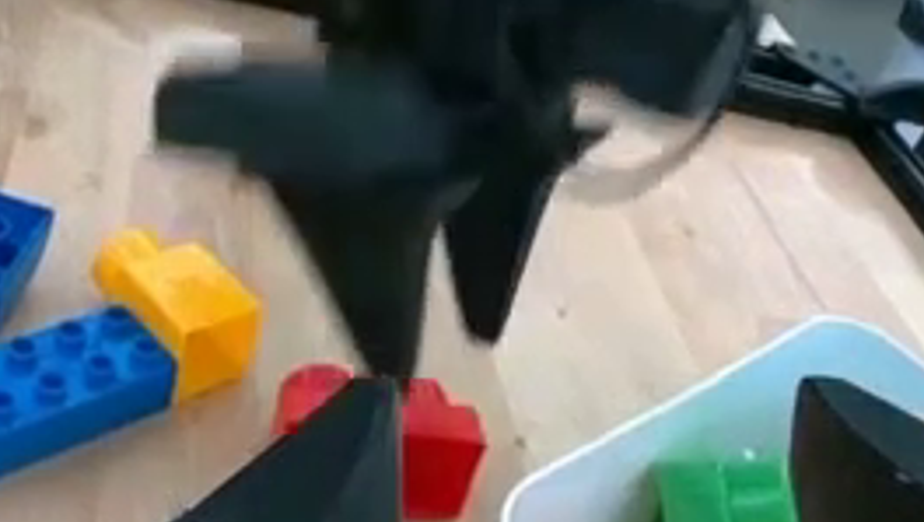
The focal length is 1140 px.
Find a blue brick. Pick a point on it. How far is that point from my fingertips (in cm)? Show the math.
Where the fingertips would meet: at (611, 424), depth ≈ 10.9 cm
Blue brick: at (78, 380), depth ≈ 33.5 cm
Ahead = object depth − fingertip depth = 33.5 − 10.9 = 22.6 cm
Right of the fingertips ≈ -13.5 cm
Down from the fingertips ≈ 2.6 cm
Straight-line distance = √(ahead² + right² + down²) = √(22.6² + (-13.5)² + 2.6²) = 26.5 cm
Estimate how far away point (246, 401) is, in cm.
37.8
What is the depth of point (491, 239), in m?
0.357
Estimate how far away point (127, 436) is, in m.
0.350
